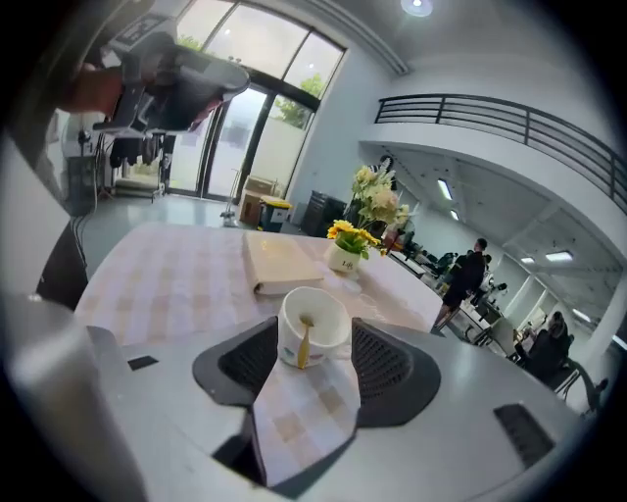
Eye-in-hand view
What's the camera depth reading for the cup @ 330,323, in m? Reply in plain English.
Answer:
The cup @ 330,323 has a depth from the camera of 0.21 m.
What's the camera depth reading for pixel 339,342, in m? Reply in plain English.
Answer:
Pixel 339,342 has a depth from the camera of 0.17 m.
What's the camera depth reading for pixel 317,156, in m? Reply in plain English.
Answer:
Pixel 317,156 has a depth from the camera of 2.85 m.
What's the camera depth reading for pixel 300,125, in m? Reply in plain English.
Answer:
Pixel 300,125 has a depth from the camera of 2.58 m.
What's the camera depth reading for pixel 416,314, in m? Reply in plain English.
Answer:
Pixel 416,314 has a depth from the camera of 0.43 m.
